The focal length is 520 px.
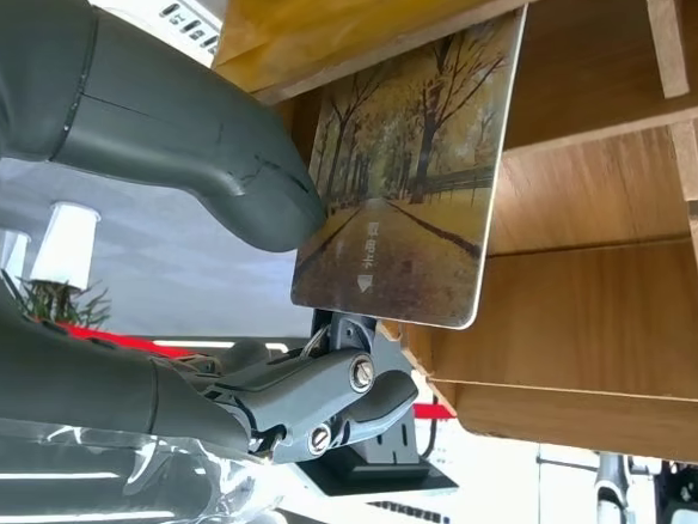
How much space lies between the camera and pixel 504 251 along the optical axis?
0.196m

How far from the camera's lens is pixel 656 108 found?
8.4 centimetres

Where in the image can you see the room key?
[410, 180]

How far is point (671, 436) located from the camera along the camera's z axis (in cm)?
16.4

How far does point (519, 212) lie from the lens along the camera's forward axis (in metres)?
0.176
